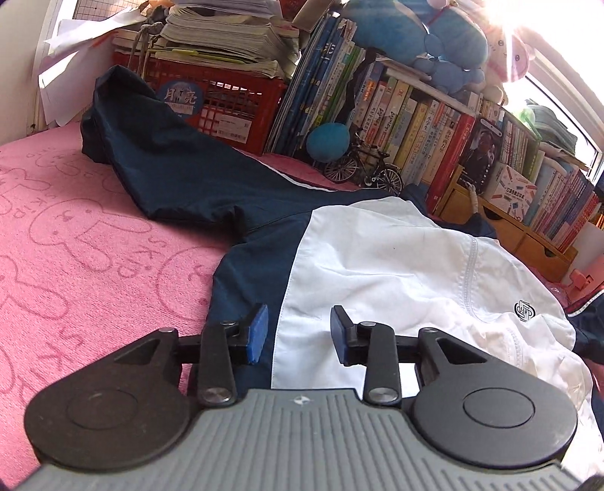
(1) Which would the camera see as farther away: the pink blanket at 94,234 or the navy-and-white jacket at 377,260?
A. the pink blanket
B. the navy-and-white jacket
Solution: B
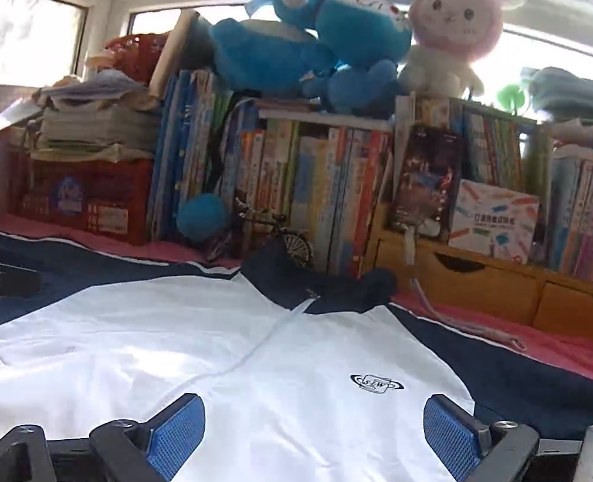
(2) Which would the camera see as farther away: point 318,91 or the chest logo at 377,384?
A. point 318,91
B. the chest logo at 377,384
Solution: A
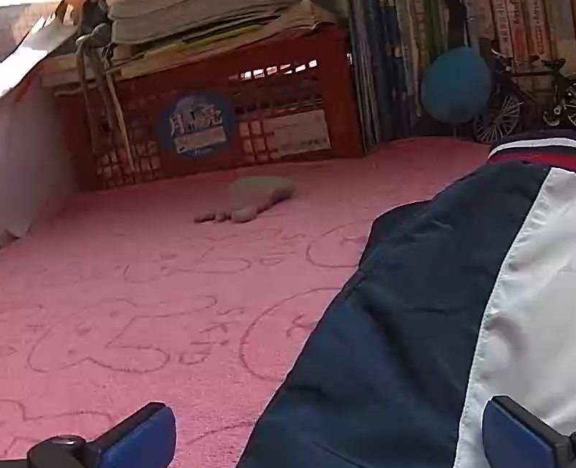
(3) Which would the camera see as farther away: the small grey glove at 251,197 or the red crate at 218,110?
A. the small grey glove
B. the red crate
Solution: B
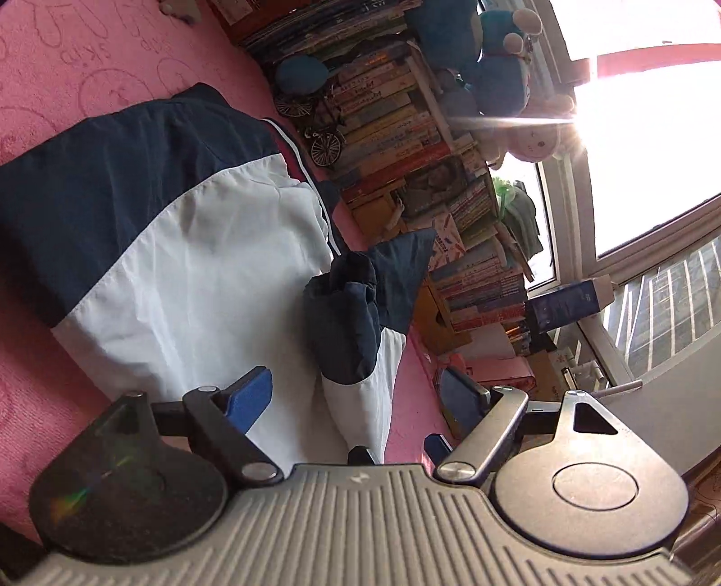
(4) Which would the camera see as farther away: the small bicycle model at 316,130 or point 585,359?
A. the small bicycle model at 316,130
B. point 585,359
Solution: B
